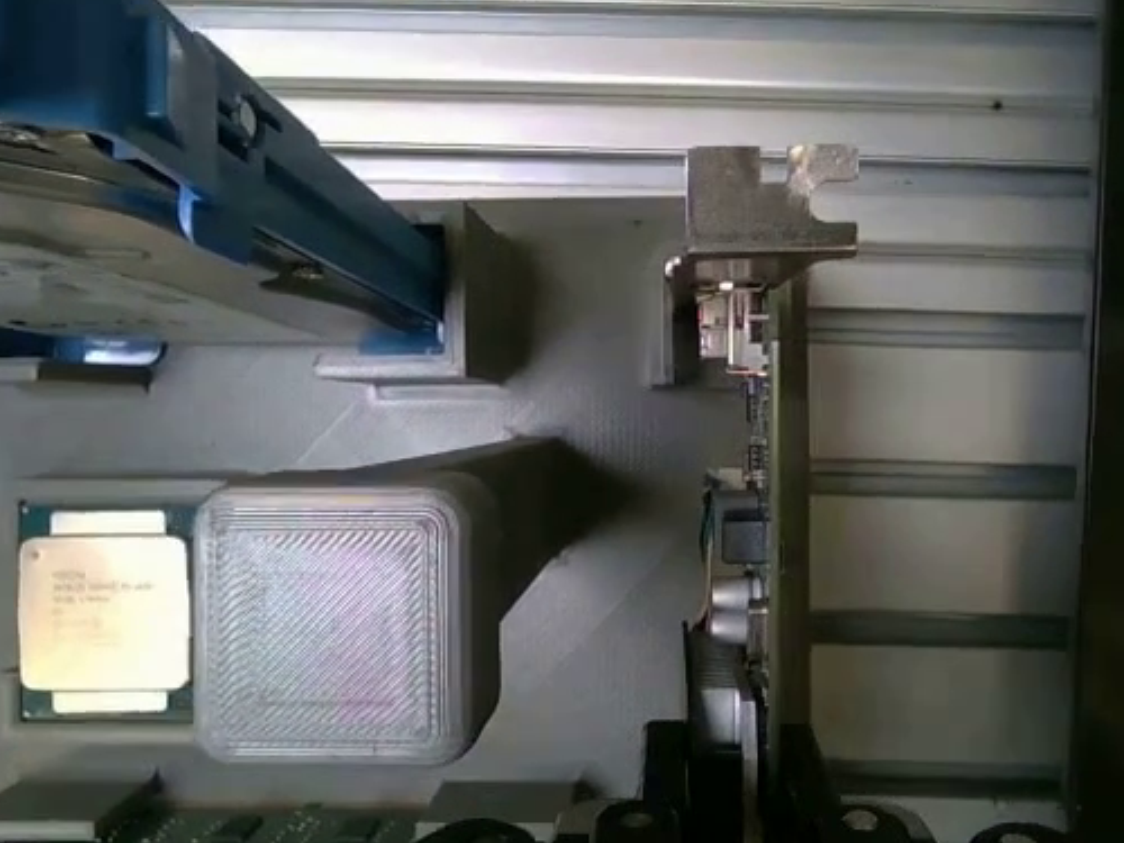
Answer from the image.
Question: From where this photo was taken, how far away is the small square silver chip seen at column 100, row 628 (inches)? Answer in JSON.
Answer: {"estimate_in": 8.4}

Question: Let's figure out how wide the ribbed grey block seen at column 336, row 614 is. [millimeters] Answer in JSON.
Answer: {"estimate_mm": 30}

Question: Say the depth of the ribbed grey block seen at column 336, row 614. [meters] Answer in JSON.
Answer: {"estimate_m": 0.087}

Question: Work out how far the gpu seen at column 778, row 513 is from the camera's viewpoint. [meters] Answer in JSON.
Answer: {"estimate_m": 0.141}

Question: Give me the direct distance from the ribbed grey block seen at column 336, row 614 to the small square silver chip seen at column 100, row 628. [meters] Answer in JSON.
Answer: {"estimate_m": 0.167}

